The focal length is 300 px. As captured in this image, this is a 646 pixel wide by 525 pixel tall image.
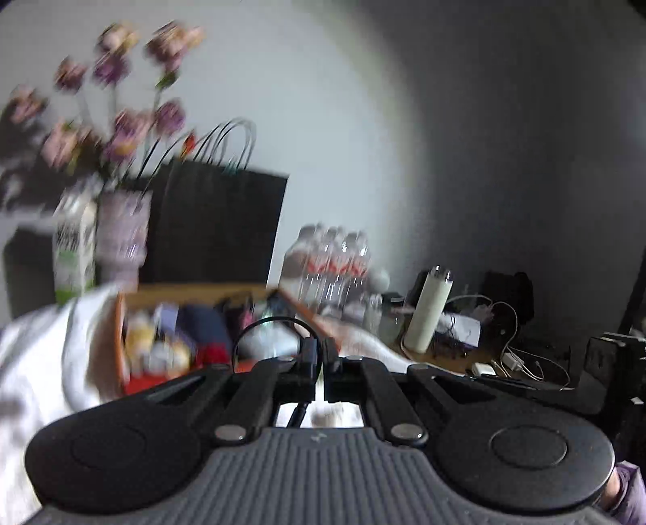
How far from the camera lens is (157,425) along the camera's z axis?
0.06 metres

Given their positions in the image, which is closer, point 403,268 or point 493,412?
point 493,412

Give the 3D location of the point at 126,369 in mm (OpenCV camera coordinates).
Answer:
(-233, 120, 297)

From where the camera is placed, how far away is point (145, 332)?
0.36 m

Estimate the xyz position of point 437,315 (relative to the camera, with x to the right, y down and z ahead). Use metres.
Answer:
(0.274, 0.105, 0.662)

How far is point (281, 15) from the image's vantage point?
538 millimetres

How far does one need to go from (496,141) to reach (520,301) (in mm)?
755

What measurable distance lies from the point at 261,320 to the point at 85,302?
30.1 cm

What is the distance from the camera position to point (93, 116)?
0.46 meters

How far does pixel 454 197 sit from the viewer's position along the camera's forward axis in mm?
922

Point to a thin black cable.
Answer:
[277, 318]

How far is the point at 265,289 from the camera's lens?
602 mm

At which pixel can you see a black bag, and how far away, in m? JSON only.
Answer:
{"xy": [218, 225], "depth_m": 0.585}

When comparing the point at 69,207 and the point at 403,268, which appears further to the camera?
the point at 403,268

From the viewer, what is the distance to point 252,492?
42 millimetres

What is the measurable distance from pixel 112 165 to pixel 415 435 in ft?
2.00

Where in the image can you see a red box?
[161,380]

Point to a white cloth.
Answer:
(44, 363)

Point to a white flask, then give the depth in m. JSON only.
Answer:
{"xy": [430, 311], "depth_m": 0.659}

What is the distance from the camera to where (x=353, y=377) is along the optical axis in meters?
0.10

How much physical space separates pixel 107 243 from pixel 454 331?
33.08 inches
